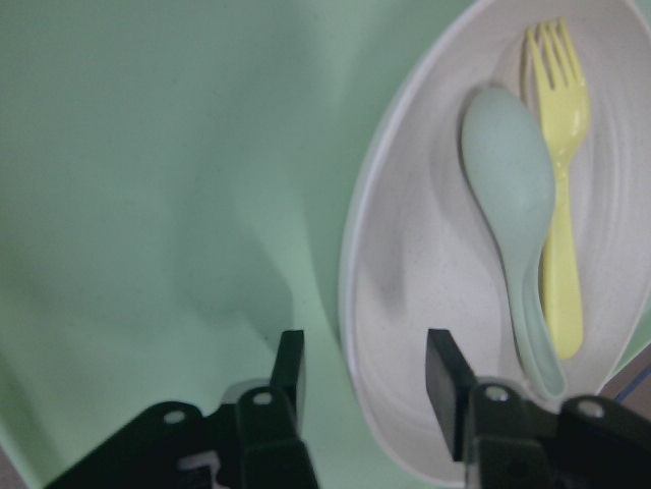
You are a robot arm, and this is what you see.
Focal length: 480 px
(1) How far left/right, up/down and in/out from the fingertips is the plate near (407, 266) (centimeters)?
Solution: 1.6 right; 2.4 up; 3.2 forward
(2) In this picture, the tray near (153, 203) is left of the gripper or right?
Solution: left
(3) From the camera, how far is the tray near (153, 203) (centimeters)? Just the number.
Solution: 13.1
